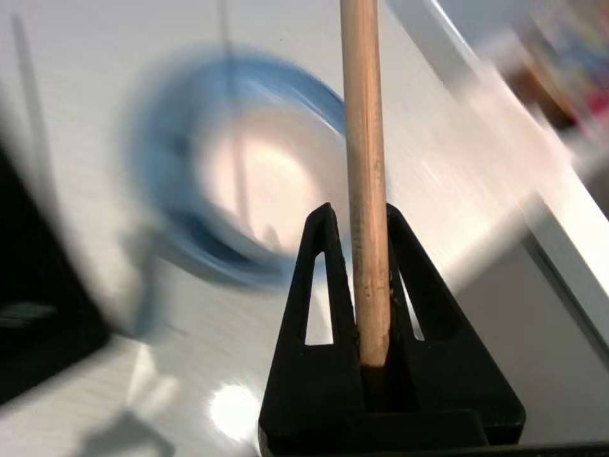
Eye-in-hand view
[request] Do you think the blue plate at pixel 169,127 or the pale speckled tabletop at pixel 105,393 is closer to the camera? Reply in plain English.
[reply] The pale speckled tabletop is nearer.
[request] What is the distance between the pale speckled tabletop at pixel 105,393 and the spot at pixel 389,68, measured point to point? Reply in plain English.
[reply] Roughly 35.7 centimetres in a straight line.
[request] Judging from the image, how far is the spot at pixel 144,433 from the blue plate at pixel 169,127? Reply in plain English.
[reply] Estimated: 19.9 centimetres.
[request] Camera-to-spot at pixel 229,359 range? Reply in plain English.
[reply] It's about 26.4 centimetres away.
